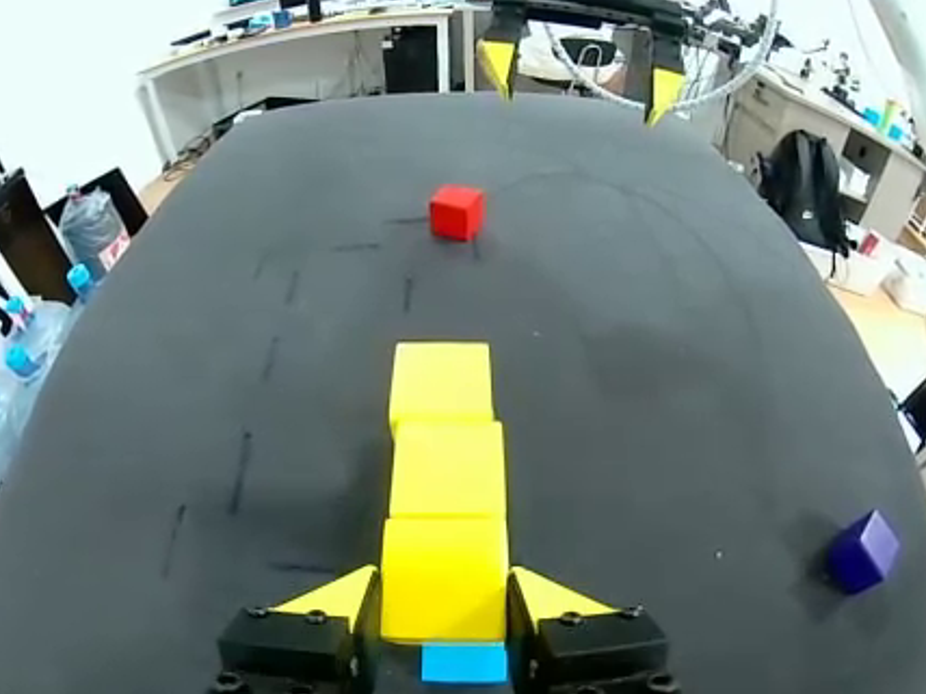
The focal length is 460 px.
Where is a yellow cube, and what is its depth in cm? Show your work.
Position in the image: (444, 565)
Endpoints: (381, 580), (505, 580)
Span in pixels = 505 - 381 = 124 px
True span ≈ 2.9 cm
Depth = focal length * true span / span in pixels = 460 * 2.9 / 124 = 10.8 cm
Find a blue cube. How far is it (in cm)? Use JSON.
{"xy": [448, 662], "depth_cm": 14.3}
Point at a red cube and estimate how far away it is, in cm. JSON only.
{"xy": [457, 206], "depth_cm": 30.3}
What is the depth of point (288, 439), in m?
0.23
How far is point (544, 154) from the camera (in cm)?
41.8
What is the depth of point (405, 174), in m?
0.40
